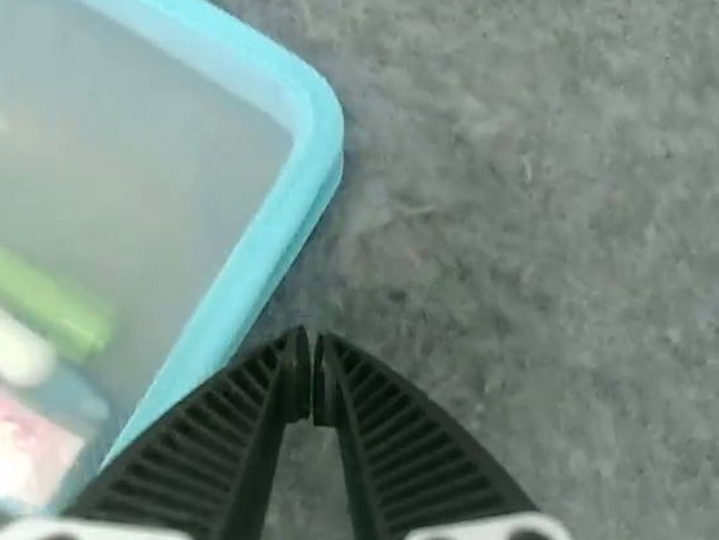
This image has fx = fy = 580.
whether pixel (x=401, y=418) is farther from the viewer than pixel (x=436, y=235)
No.
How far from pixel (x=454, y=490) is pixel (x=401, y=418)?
About 0.019 m.
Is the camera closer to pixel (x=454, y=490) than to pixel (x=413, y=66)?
Yes.
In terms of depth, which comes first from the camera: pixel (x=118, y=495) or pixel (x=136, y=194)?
Pixel (x=118, y=495).
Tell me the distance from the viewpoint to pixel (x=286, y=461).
About 0.145 m.
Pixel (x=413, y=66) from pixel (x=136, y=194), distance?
About 0.093 m.
